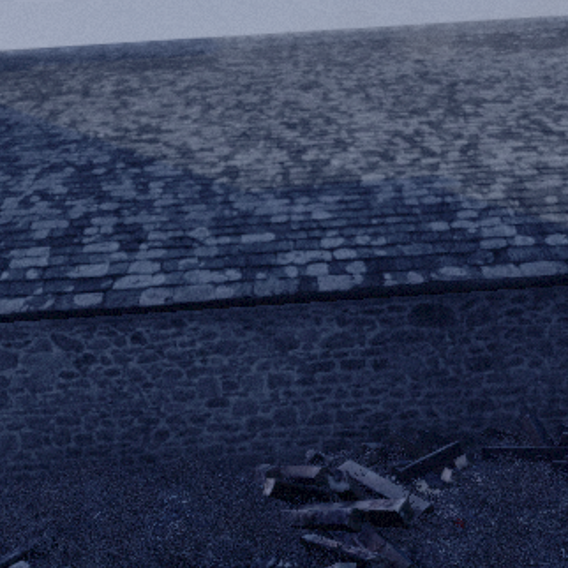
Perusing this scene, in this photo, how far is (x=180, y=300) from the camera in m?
8.45

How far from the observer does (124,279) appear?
8877 mm

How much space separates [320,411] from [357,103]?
6927 mm

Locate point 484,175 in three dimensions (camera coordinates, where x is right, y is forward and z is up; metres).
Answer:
(3.55, 10.14, 1.86)

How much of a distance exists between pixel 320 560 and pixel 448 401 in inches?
164

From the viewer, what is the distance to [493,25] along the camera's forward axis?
14.7 metres

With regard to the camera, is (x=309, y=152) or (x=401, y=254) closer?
(x=401, y=254)

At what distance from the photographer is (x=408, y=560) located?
199 inches

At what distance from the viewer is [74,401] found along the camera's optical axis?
8703 mm

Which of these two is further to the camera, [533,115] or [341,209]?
[533,115]

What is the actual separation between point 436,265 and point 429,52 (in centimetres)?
773

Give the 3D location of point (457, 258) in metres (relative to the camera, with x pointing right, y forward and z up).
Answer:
(2.67, 8.67, 0.35)

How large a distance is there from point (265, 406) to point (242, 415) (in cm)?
38

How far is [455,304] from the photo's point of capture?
8491 mm

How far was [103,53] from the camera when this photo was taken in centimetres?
1493

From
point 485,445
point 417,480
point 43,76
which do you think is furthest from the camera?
point 43,76

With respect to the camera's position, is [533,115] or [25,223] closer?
[25,223]

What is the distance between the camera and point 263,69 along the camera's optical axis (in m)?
13.9

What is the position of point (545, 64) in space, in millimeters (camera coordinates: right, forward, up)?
(5986, 13354, 4907)

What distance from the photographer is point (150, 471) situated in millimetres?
8667

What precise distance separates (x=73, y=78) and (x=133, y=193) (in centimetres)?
511

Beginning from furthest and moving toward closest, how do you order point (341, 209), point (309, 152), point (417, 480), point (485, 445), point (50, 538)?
point (309, 152) → point (341, 209) → point (485, 445) → point (417, 480) → point (50, 538)

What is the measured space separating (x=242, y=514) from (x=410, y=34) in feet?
41.9
